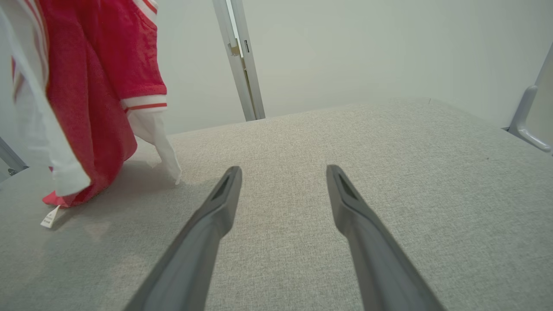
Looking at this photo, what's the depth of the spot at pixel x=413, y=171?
0.260 meters, roughly.
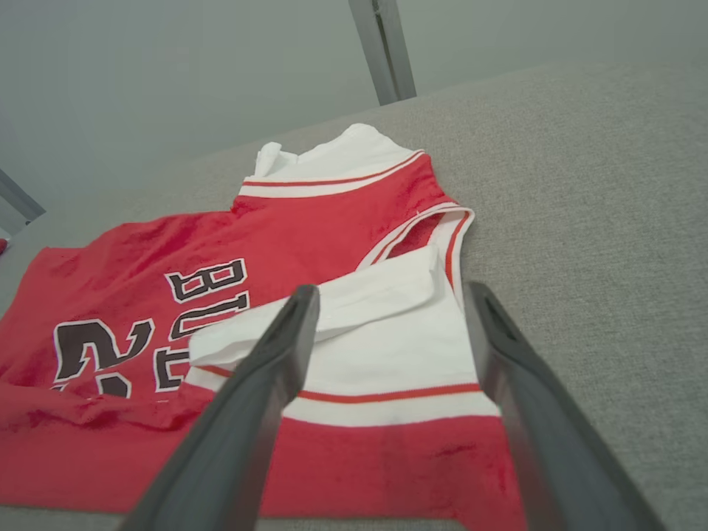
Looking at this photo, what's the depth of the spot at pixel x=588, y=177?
0.217 meters, roughly.
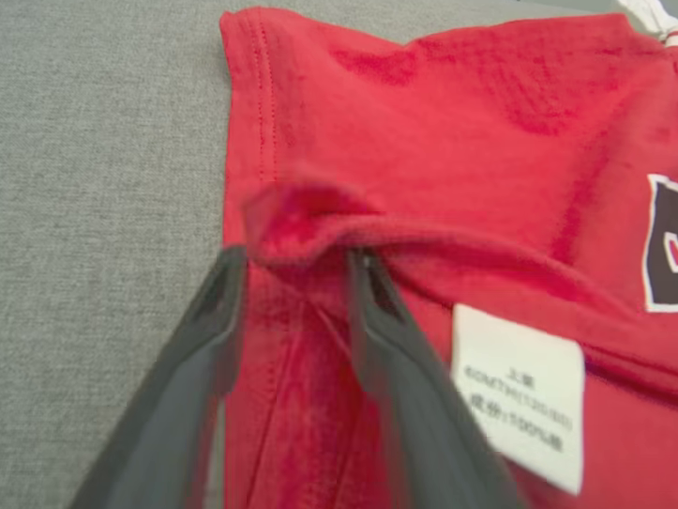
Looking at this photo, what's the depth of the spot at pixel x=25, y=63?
0.165 meters, roughly.
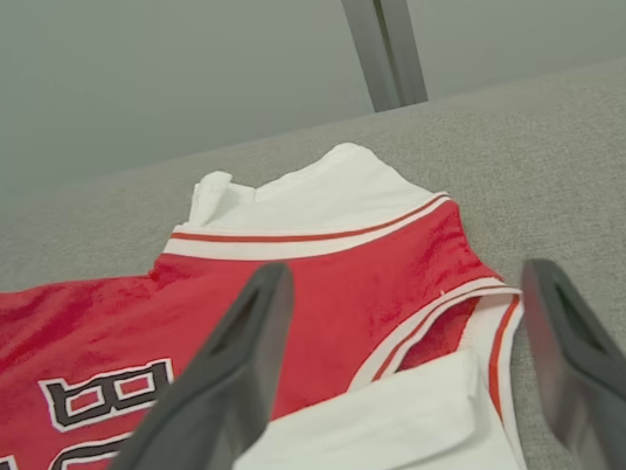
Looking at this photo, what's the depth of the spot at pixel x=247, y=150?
0.476 meters, roughly.
